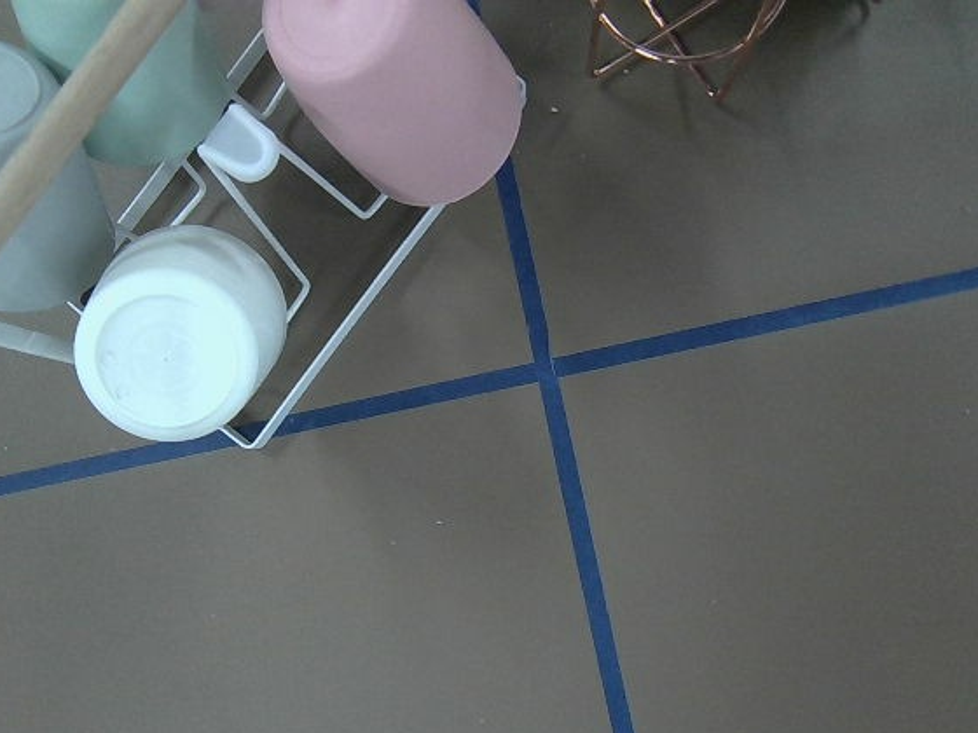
Measure the width of the white cup at pixel (x=179, y=339) from the image.
I'd put it at 5.9 cm.

